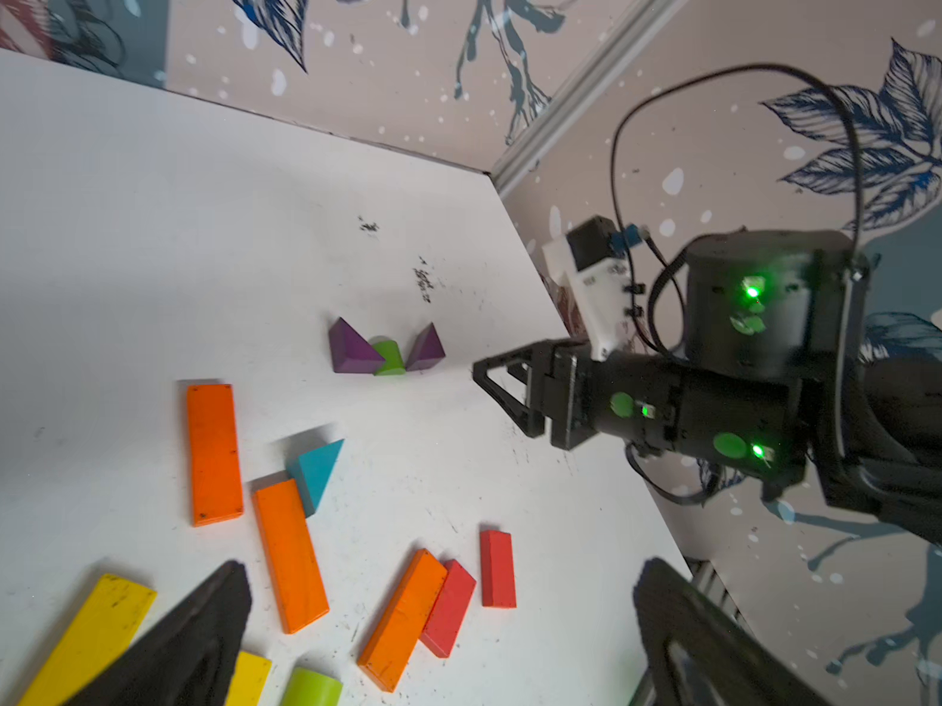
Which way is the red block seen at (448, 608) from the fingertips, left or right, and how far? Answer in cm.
Right 0.6 centimeters
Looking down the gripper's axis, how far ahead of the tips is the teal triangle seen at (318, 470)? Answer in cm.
16.6 centimeters
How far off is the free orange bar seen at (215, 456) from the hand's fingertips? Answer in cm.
23.8 centimeters
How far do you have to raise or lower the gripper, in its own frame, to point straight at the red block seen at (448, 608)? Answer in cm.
Down 23.7 centimeters
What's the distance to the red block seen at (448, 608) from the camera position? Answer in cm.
32.9 centimeters
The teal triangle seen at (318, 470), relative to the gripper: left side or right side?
Left
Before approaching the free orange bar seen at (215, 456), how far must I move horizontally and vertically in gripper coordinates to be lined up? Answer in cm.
Left 15.5 centimeters; down 9.7 centimeters
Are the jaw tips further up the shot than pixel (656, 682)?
Yes
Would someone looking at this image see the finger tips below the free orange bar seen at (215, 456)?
Yes
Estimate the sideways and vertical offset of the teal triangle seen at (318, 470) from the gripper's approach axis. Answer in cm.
Left 9.1 centimeters; down 12.2 centimeters
